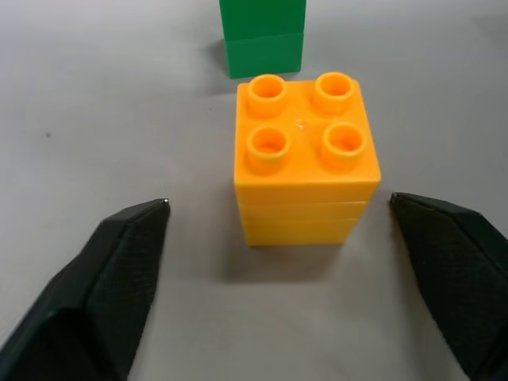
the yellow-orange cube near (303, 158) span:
0.044 meters
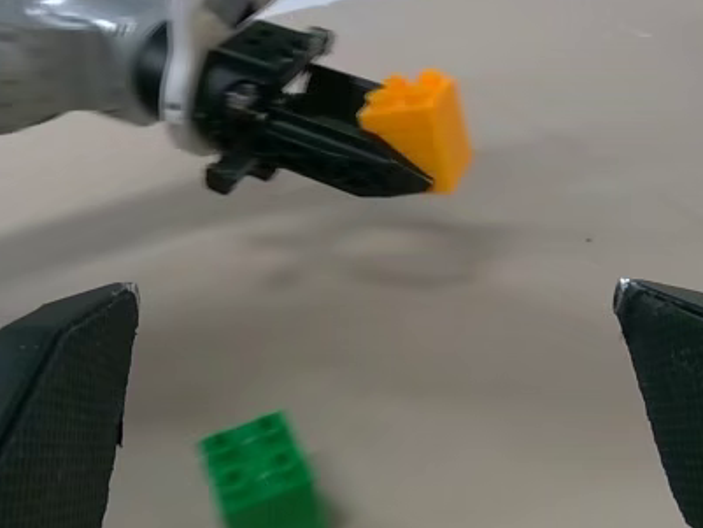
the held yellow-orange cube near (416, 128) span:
0.047 meters
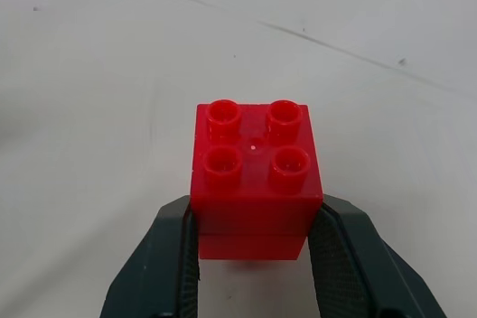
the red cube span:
0.042 meters
